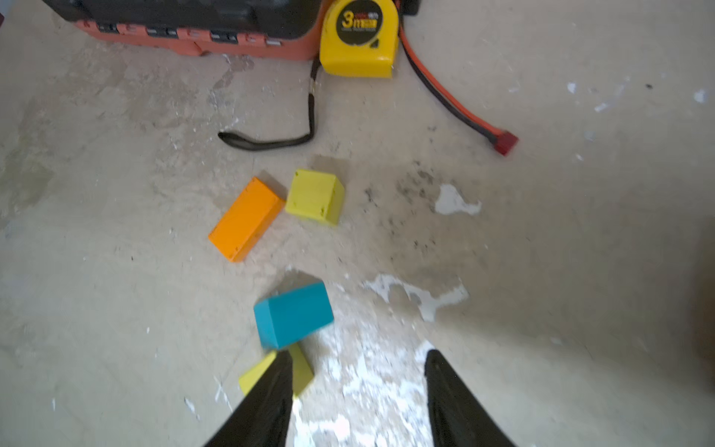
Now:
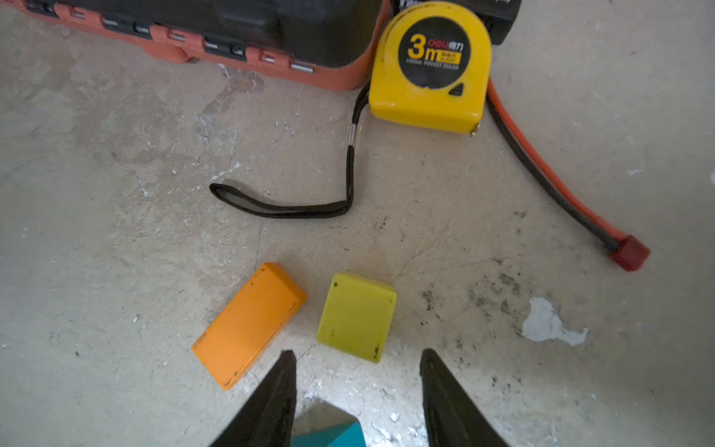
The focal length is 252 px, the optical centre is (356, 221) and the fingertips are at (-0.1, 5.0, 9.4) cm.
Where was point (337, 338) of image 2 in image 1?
[298, 206]
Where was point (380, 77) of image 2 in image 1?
[325, 43]
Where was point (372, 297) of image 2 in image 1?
[320, 179]
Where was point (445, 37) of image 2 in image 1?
[366, 11]
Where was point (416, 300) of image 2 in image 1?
[361, 196]
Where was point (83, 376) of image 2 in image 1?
[136, 272]
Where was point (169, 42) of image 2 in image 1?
[189, 38]
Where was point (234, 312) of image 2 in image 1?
[235, 211]
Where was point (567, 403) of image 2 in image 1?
[467, 254]
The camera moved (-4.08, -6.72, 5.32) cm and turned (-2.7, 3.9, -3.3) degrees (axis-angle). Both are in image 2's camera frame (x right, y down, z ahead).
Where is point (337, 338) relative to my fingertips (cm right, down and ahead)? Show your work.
Match in image 1: (298, 206)
Lens distortion: small
Without the rotation = (298, 206) rotated by (2.7, -3.9, 3.3) degrees = (281, 190)
Shift in y = 190 - 338 = -148 px
Pixels from centre = 190 - 221 = -31 px
Depth = (focal length × move down - pixels from centre × move ahead) / shift = (252 × (-6.72) - (-31) × 5.32) / (-148) = (-1693.44 - (-164.92)) / (-148) = -1528.52 / (-148) = 10.3 cm
Right of the camera ≈ -0.8 cm
Down from the camera ≈ 4.5 cm
From the fingertips = (right, down, depth) - fingertips = (-0.8, 4.5, 10.3) - (-0.1, 5.0, 9.4) = (-0.7, -0.5, 0.9) cm
Would the fingertips close on that exact spot? maybe
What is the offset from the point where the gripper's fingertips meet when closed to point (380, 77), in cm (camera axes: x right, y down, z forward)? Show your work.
Match in image 1: (325, 43)
Lens distortion: small
Without the rotation = (325, 43) rotated by (2.7, -3.9, 3.3) degrees = (317, 21)
Shift in x = 317 - 380 = -63 px
Pixels from centre = 317 - 356 = -39 px
Depth = (focal length × move right - pixels from centre × move ahead) / shift = (252 × (-4.08) - (-39) × 5.32) / (-63) = (-1028.16 - (-207.48)) / (-63) = -820.68 / (-63) = 13.0 cm
Right of the camera ≈ 1.2 cm
Down from the camera ≈ -6.9 cm
From the fingertips = (right, down, depth) - fingertips = (1.2, -6.9, 13.0) - (-0.1, 5.0, 9.4) = (1.3, -11.9, 3.6) cm
Would the fingertips close on that exact spot? no
